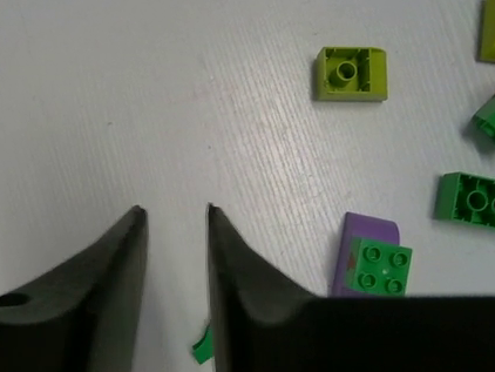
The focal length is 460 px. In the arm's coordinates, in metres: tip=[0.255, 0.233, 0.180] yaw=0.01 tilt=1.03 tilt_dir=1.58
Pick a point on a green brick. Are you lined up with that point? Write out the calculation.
Green brick: at (481, 201)
Spot straight below the gripper: (187, 225)
Gap right in the image ≈ 0.190 m
Gap up in the image ≈ 0.016 m
Image right, in the arm's axes = (cos(yaw), sin(yaw)) = (cos(0.01), sin(0.01)) = (1.000, 0.010)
Image up, in the arm's axes = (-sin(yaw), cos(yaw)) = (-0.010, 1.000)
Move = gap right · image right + gap up · image up = 0.190 · (1.000, 0.010) + 0.016 · (-0.010, 1.000) = (0.190, 0.018) m
Goal = tip + move = (0.255, 0.233) + (0.190, 0.018) = (0.445, 0.251) m
Length of the move = √(0.190² + 0.018²) = 0.191 m
Lined up (within 0.02 m)? 0.191 ≥ 0.02, so no
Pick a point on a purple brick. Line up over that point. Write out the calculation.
Purple brick: at (358, 224)
Spot straight below the gripper: (187, 225)
Gap right in the image ≈ 0.112 m
Gap up in the image ≈ 0.001 m
Image right, in the arm's axes = (cos(yaw), sin(yaw)) = (cos(0.01), sin(0.01)) = (1.000, 0.010)
Image up, in the arm's axes = (-sin(yaw), cos(yaw)) = (-0.010, 1.000)
Move = gap right · image right + gap up · image up = 0.112 · (1.000, 0.010) + 0.001 · (-0.010, 1.000) = (0.112, 0.002) m
Goal = tip + move = (0.255, 0.233) + (0.112, 0.002) = (0.367, 0.235) m
Length of the move = √(0.112² + 0.002²) = 0.112 m
Lined up before moving (within 0.02 m)? 0.112 ≥ 0.02, so no
